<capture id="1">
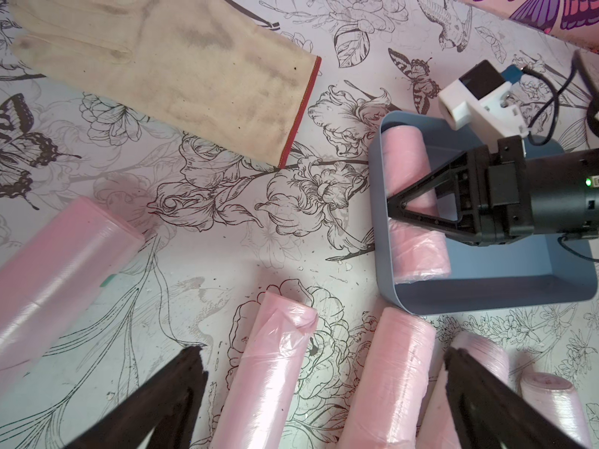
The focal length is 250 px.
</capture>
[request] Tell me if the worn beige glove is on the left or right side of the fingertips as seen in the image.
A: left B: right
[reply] A
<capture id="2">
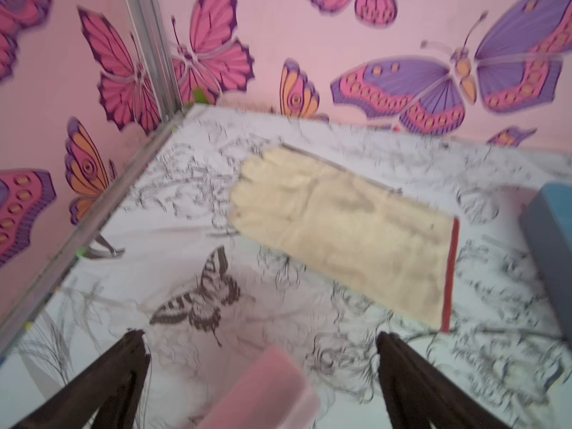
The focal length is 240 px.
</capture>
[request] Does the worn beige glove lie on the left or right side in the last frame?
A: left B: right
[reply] B
